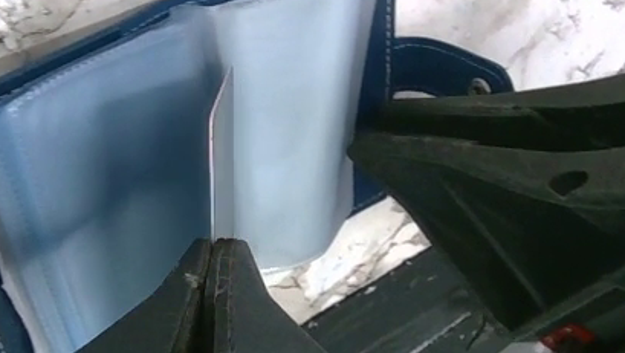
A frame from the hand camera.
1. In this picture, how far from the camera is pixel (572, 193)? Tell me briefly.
The picture puts pixel (572, 193) at a depth of 16.6 centimeters.
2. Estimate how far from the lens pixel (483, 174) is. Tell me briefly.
The camera sees pixel (483, 174) at a depth of 18.8 centimeters.
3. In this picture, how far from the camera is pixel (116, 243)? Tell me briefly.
Along the camera's viewing axis, pixel (116, 243) is 17.1 centimeters out.
